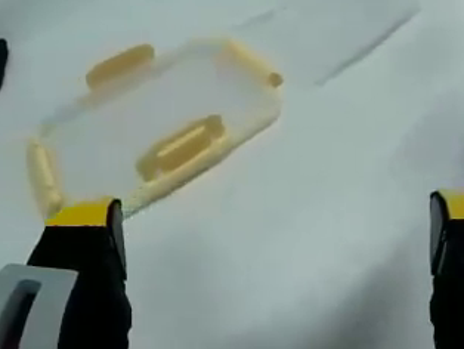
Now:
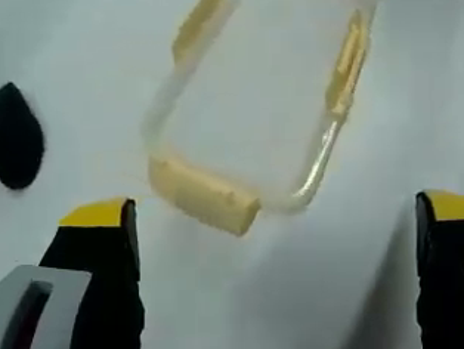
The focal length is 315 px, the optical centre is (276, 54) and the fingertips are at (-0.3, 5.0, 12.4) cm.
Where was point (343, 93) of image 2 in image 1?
[165, 177]
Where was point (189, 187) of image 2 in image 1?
[37, 167]
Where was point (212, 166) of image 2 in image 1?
[62, 168]
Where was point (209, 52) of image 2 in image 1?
[121, 97]
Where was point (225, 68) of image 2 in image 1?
[119, 112]
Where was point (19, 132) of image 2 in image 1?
out of view
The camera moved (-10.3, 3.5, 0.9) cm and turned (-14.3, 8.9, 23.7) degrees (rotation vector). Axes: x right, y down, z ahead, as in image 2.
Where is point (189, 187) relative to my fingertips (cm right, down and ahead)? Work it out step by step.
Same point in image 1: (37, 167)
Lens distortion: too large to triangulate
Estimated depth ≈ 14.6 cm
Right of the camera ≈ -4.4 cm
Down from the camera ≈ 6.8 cm
Offset = (right, down, depth) − fingertips = (-4.4, 6.8, 14.6) − (-0.3, 5.0, 12.4) = (-4.1, 1.8, 2.2) cm
Between the fingers? no
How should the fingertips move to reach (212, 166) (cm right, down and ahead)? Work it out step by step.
Same point in image 1: (62, 168)
Lens distortion: too large to triangulate
Estimated depth ≈ 16.4 cm
Right of the camera ≈ -3.6 cm
Down from the camera ≈ 6.2 cm
Offset = (right, down, depth) − fingertips = (-3.6, 6.2, 16.4) − (-0.3, 5.0, 12.4) = (-3.3, 1.2, 4.0) cm
Between the fingers? no
